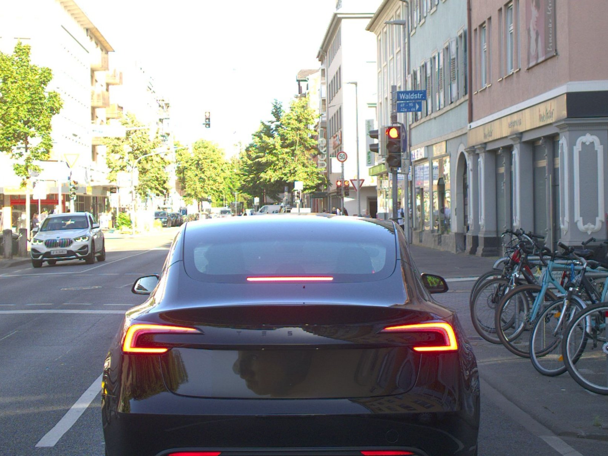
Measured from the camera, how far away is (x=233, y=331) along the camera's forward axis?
5785 millimetres

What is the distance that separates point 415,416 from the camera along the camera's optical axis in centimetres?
577

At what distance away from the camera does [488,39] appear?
3889 centimetres

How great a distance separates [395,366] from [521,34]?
29561 millimetres

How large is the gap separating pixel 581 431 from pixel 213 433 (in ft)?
12.2

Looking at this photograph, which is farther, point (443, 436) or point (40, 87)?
point (40, 87)

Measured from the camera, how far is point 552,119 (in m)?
29.7

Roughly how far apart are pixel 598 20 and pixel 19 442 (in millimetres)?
21126

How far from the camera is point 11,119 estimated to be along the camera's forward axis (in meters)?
43.8

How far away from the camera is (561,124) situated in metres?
29.2

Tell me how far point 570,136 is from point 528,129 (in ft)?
14.6

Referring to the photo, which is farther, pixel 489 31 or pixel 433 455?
pixel 489 31

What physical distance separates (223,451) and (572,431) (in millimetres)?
3716

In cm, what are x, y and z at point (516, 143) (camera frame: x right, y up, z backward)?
(561, 223, -3450)

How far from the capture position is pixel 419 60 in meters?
56.2

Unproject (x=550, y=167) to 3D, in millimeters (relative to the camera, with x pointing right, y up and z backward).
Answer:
(6118, 1492, -32355)

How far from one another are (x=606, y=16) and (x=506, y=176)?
1058 centimetres

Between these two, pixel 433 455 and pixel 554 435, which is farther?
pixel 554 435

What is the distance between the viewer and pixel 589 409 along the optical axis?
9622 mm

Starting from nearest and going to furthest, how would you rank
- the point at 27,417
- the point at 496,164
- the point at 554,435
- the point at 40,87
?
the point at 554,435, the point at 27,417, the point at 496,164, the point at 40,87

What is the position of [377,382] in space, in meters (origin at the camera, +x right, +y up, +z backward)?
(0.33, -0.68, -5.82)

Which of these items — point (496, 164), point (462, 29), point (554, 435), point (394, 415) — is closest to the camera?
point (394, 415)

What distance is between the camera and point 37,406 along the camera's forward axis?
9998mm
